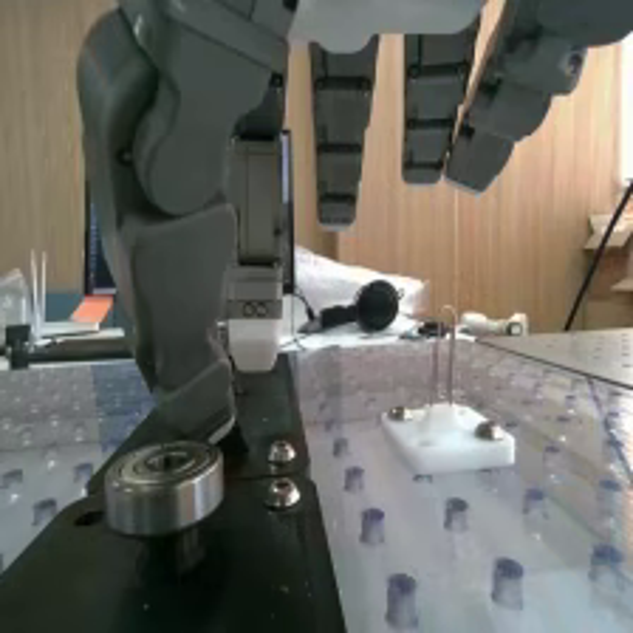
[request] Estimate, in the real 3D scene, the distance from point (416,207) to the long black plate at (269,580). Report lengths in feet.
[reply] approximately 8.9 ft
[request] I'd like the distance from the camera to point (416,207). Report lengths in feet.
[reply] approximately 8.7 ft
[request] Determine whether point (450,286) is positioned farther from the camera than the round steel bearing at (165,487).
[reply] yep
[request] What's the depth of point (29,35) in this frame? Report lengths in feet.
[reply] approximately 8.0 ft
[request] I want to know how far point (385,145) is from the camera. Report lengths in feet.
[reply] approximately 8.4 ft
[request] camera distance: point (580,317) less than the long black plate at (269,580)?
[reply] nope
